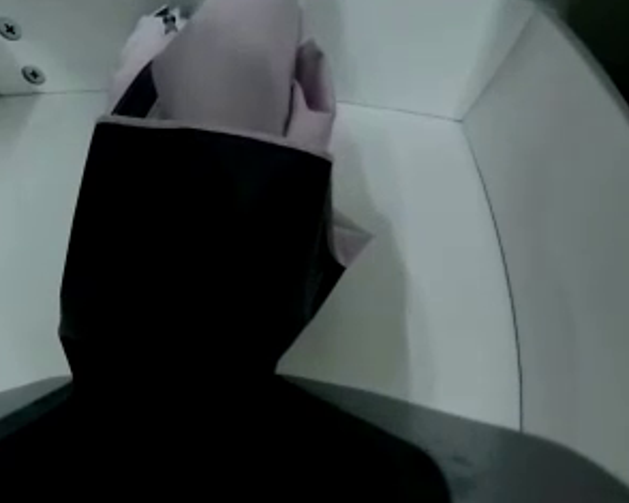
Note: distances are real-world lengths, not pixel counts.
How long would a straight line from the spot at pixel x=105, y=54 to the spot at pixel x=347, y=373 be? Tell me briefly. Answer: approx 17.7 centimetres
Guess how far the spot at pixel x=452, y=63 is from the lens. Tell me briefly. Answer: 15.1 centimetres.
How far from the spot at pixel x=381, y=127 is the spot at pixel x=452, y=63? Tell me briefly. Answer: About 4.7 centimetres apart.
